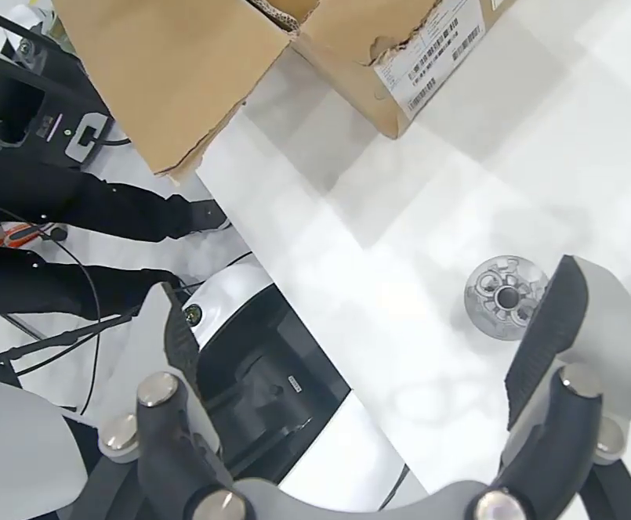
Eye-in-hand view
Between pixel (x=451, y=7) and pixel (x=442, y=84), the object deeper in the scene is pixel (x=442, y=84).
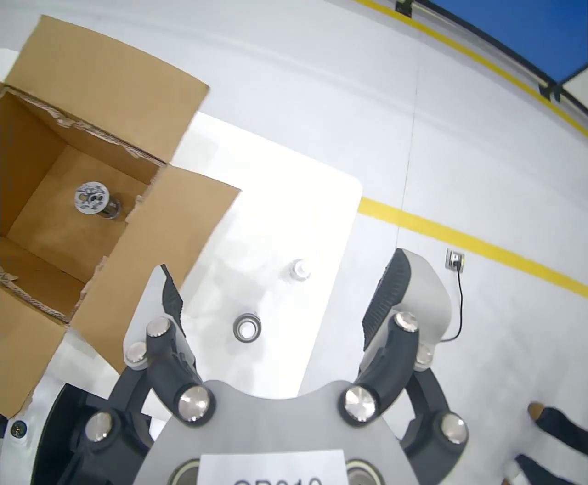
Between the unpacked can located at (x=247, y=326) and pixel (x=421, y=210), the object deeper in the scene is pixel (x=421, y=210).
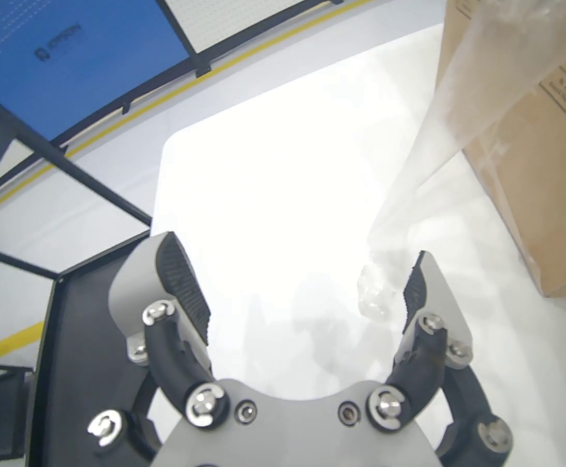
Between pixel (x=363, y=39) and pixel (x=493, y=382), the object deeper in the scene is pixel (x=363, y=39).
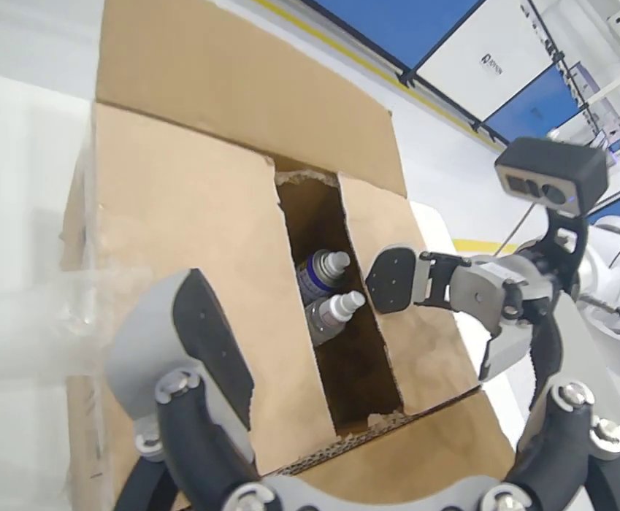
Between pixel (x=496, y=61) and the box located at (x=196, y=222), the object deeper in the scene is pixel (x=496, y=61).
